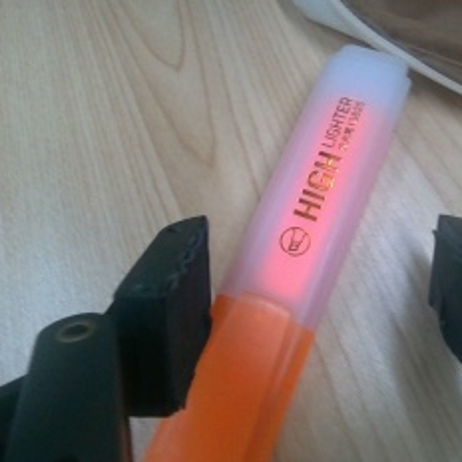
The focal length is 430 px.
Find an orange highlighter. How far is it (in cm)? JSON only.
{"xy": [315, 231], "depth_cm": 10.3}
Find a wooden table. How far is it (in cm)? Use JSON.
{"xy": [12, 134], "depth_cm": 13.5}
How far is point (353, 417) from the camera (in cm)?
9.7
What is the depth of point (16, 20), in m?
0.16
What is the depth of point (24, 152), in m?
0.13
